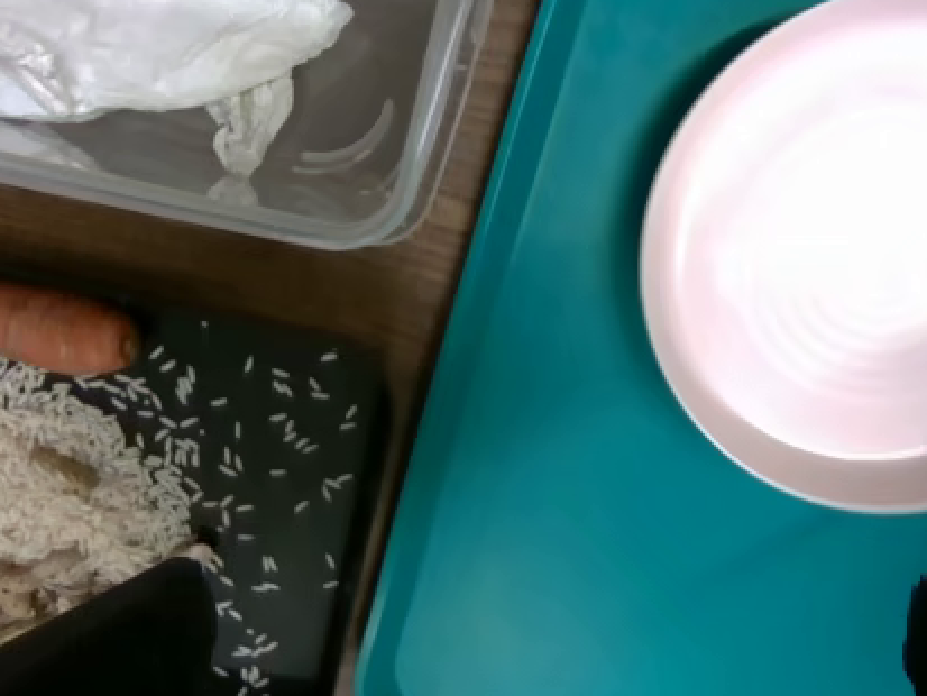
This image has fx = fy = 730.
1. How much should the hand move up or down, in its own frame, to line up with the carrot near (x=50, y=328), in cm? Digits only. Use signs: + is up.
-3
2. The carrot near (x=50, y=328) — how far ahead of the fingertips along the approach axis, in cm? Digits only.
15
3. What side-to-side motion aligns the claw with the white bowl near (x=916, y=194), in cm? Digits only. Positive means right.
+14
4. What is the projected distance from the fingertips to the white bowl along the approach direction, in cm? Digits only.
22
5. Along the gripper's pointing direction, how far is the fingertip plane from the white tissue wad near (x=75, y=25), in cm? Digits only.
17
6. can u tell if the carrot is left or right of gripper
left
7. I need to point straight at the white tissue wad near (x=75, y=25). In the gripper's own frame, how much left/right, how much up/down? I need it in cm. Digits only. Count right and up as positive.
(-15, +6)
